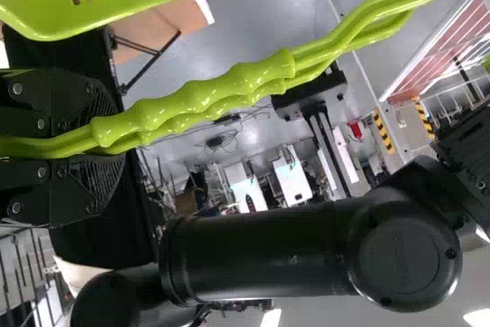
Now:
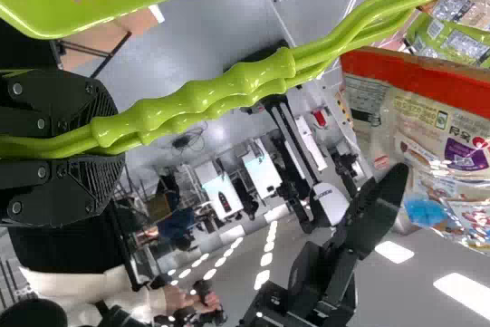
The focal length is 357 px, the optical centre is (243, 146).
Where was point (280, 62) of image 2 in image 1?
moved
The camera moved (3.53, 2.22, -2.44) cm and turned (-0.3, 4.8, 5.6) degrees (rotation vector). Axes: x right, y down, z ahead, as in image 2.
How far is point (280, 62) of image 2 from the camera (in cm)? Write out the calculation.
In image 1: it moved, so can't triangulate
Depth by eye: about 13.7 cm
